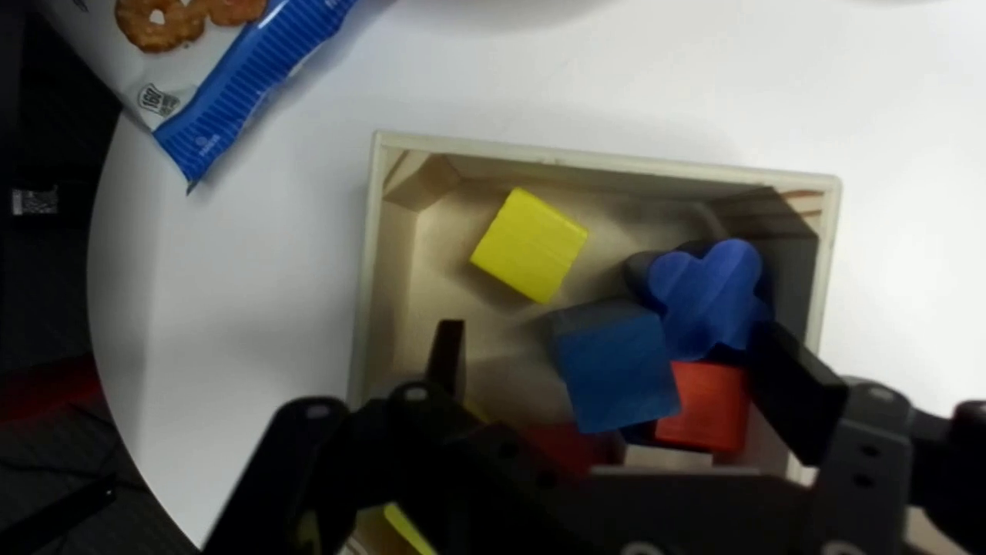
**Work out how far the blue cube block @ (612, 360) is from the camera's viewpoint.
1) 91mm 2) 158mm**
2)

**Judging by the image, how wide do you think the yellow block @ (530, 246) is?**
30mm

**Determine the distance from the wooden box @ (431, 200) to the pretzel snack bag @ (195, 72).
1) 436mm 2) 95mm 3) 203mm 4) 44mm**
2)

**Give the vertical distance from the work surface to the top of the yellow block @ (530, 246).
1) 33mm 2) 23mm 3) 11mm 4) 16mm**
1)

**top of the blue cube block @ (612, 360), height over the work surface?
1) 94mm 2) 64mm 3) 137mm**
2)

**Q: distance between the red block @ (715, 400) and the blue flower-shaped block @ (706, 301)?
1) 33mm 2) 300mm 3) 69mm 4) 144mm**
1)

